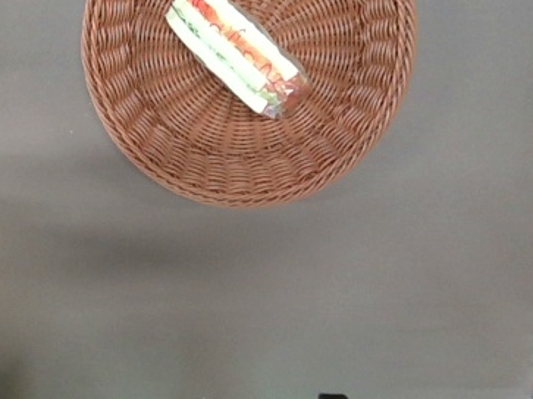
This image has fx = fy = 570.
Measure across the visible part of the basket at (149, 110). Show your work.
Real size ~ 29.0 cm
Edge pixels: (82, 33), (416, 33)
Size in pixels = 416 - 82 = 334 px
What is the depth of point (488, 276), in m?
0.631
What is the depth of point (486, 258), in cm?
62.4
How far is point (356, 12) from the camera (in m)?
0.525
